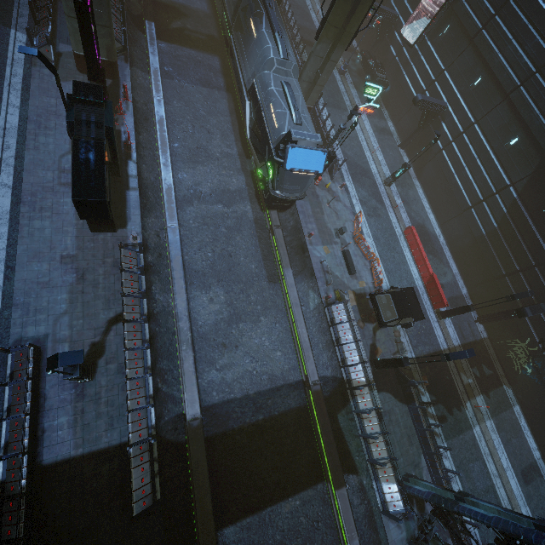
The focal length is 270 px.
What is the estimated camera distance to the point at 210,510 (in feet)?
37.9

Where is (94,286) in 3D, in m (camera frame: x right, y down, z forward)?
(-8.27, 0.65, 12.62)

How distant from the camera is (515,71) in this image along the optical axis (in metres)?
19.3

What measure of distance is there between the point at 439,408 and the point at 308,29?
1476 inches

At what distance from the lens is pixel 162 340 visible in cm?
1358

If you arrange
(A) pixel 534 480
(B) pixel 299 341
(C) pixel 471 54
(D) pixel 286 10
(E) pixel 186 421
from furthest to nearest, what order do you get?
(D) pixel 286 10, (C) pixel 471 54, (A) pixel 534 480, (B) pixel 299 341, (E) pixel 186 421

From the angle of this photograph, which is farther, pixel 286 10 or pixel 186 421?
pixel 286 10

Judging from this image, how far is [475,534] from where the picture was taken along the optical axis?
15.3 meters

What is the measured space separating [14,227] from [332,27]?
68.6ft

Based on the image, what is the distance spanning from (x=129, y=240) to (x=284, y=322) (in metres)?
9.79

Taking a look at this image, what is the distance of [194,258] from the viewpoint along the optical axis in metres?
16.1

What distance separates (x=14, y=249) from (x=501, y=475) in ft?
98.8

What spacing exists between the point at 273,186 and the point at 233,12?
54.3 ft

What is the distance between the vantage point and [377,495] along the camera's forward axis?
46.0ft

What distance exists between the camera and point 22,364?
10.3m

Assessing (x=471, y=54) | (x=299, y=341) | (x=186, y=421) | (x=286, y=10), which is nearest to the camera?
(x=186, y=421)

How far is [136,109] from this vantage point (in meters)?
17.6

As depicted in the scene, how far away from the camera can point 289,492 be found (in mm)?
13562

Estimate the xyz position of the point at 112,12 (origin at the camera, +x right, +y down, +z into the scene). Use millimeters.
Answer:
(-10767, -17542, 18375)

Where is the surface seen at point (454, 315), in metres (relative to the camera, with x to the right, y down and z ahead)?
(13.01, 3.08, 19.50)

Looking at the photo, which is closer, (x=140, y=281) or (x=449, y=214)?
(x=140, y=281)

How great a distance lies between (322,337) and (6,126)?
66.6 ft

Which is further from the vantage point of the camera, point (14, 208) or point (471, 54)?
point (471, 54)
